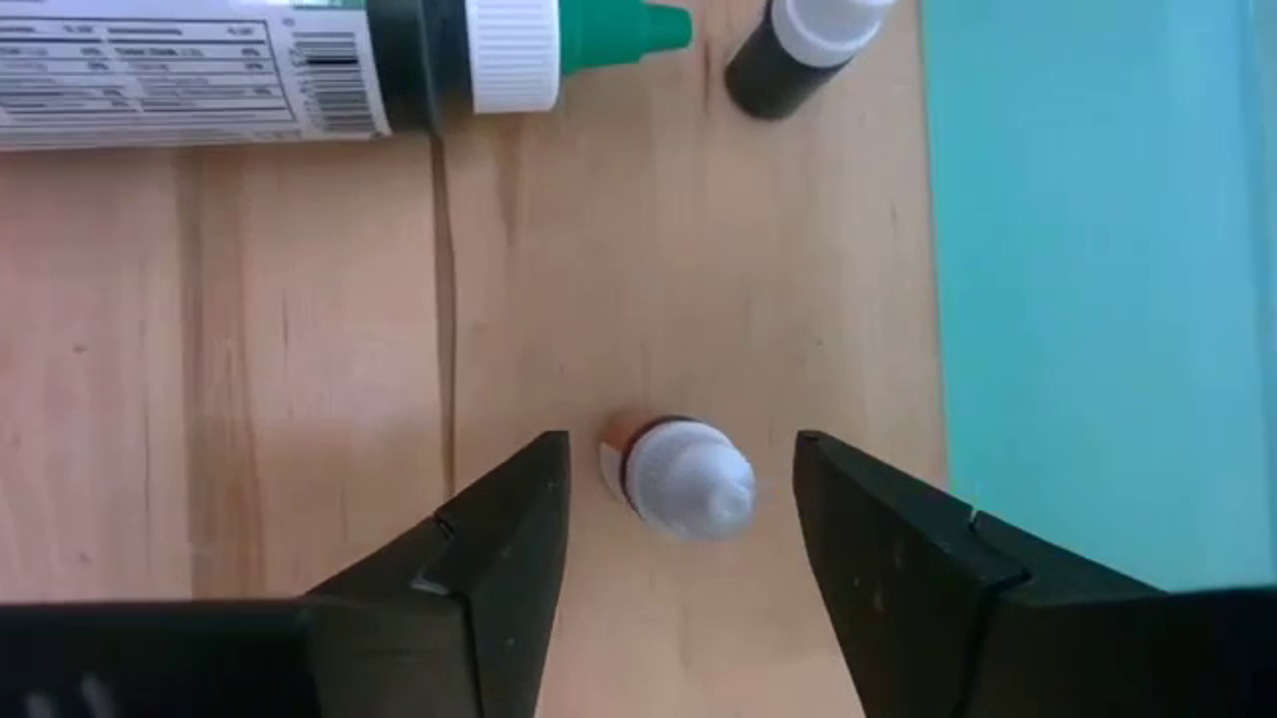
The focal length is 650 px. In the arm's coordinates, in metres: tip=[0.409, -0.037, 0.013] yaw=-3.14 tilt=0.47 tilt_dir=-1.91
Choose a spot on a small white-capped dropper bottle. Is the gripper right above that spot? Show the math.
Small white-capped dropper bottle: pixel (675, 475)
Going straight down, the gripper lands at: (701, 469)
Offset right in the image ~ -0.006 m
Offset up in the image ~ -0.001 m
Image right, in the arm's axes = (cos(yaw), sin(yaw)) = (cos(-3.14), sin(-3.14)) = (-1.000, -0.002)
Image up, in the arm's axes = (-sin(yaw), cos(yaw)) = (0.002, -1.000)
Move = offset right * image right + offset up * image up = -0.006 * (-1.000, -0.002) + (-0.001) * (0.002, -1.000) = (0.006, 0.001) m
Goal = tip + move = (0.409, -0.037) + (0.006, 0.001) = (0.415, -0.036) m
Length of the move = sqrt(0.006**2 + 0.001**2) = 0.006 m
Lined up (within 0.02 m)? 0.006 < 0.02, so yes
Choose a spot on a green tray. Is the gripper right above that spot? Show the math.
Green tray: pixel (1108, 280)
Going straight down, the gripper lands at: (701, 469)
Offset right in the image ~ 0.108 m
Offset up in the image ~ 0.041 m
Image right, in the arm's axes = (cos(yaw), sin(yaw)) = (cos(-3.14), sin(-3.14)) = (-1.000, -0.002)
Image up, in the arm's axes = (-sin(yaw), cos(yaw)) = (0.002, -1.000)
Move = offset right * image right + offset up * image up = 0.108 * (-1.000, -0.002) + 0.041 * (0.002, -1.000) = (-0.108, -0.041) m
Goal = tip + move = (0.409, -0.037) + (-0.108, -0.041) = (0.301, -0.078) m
Length of the move = sqrt((-0.108)**2 + (-0.041)**2) = 0.116 m
Lined up (within 0.02 m)? 0.116 >= 0.02, so no
